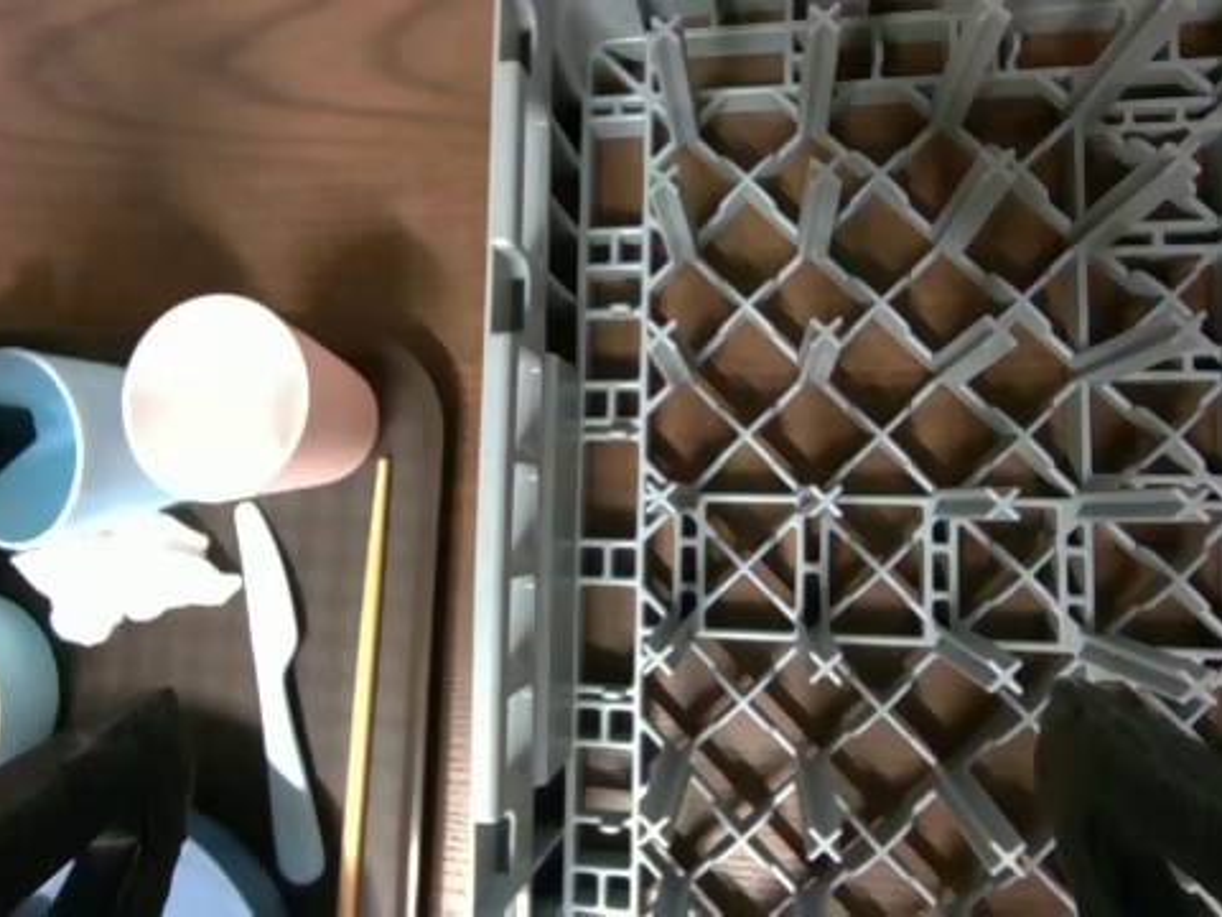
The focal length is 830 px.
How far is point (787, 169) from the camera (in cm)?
34.9
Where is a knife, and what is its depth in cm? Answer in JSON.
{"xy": [273, 615], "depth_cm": 37.8}
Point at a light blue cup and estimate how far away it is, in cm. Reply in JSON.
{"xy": [75, 485], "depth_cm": 30.7}
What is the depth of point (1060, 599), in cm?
31.5
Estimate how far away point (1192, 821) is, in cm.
6.9
